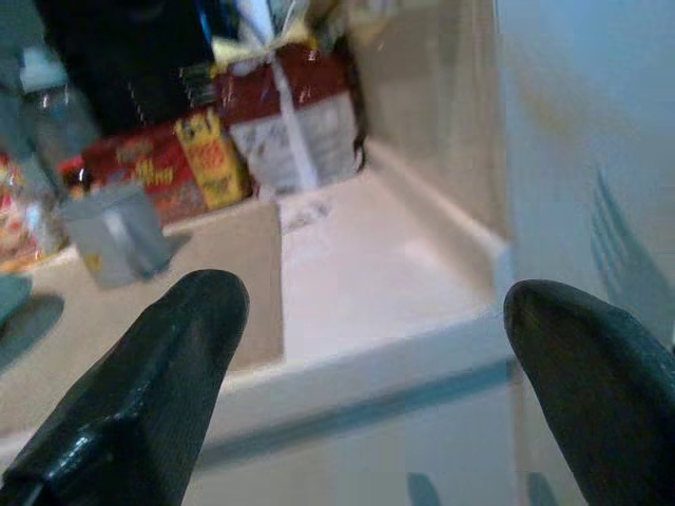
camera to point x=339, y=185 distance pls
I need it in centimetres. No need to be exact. 50cm
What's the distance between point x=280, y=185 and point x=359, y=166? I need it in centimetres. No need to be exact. 10cm
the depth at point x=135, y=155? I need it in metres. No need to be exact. 0.49m
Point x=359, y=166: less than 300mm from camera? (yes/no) no
